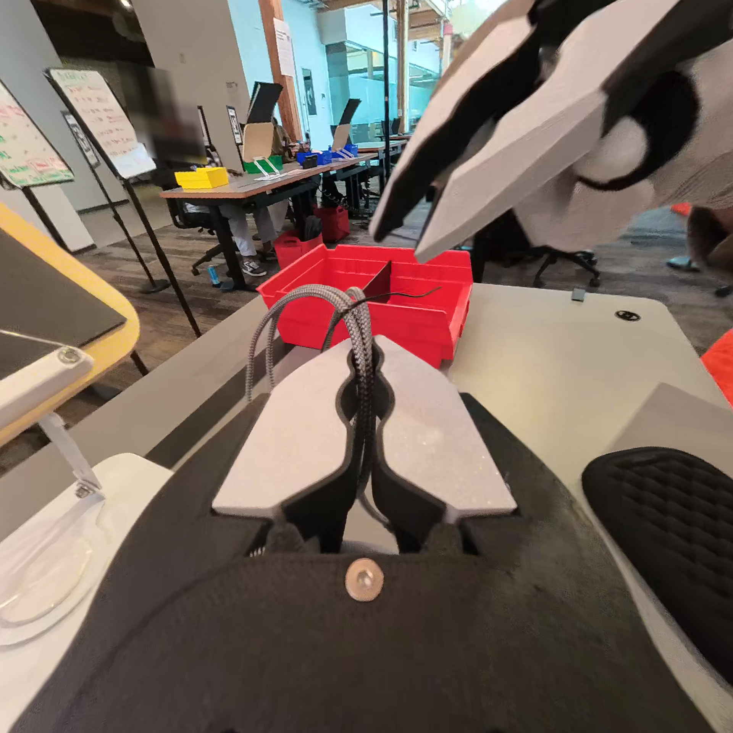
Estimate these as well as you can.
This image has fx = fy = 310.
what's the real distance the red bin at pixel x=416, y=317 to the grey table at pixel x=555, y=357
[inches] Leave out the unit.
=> 8.9
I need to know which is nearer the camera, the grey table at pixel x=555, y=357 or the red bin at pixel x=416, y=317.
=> red bin
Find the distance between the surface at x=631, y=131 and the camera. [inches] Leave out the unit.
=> 4.0
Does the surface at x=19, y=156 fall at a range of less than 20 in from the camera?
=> no
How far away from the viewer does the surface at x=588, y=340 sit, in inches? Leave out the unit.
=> 18.5
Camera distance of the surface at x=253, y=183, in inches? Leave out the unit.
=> 85.5
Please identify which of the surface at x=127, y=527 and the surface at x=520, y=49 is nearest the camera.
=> surface at x=520, y=49
